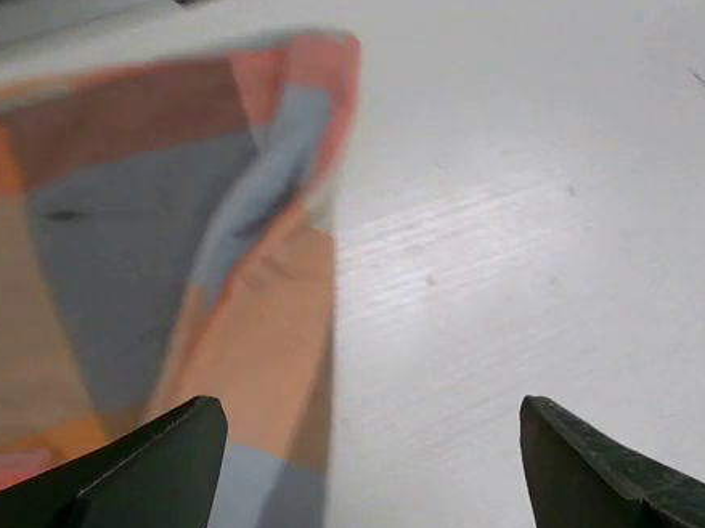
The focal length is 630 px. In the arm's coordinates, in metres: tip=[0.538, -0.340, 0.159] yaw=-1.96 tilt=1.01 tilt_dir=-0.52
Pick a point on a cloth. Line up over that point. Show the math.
Cloth: at (103, 243)
Going straight down, the gripper lands at: (324, 407)
Gap right in the picture ≈ -0.094 m
Gap up in the picture ≈ 0.071 m
Picture right, in the arm's axes = (cos(yaw), sin(yaw)) = (cos(-1.96), sin(-1.96)) = (-0.379, -0.925)
Picture up, in the arm's axes = (-sin(yaw), cos(yaw)) = (0.925, -0.379)
Move = gap right * picture right + gap up * picture up = -0.094 * (-0.379, -0.925) + 0.071 * (0.925, -0.379) = (0.101, 0.060) m
Target = tip + move = (0.538, -0.340) + (0.101, 0.060) = (0.639, -0.280) m
Length of the move = sqrt(0.101^2 + 0.060^2) = 0.117 m
Lined up to begin with (within 0.02 m)? 0.117 >= 0.02, so no
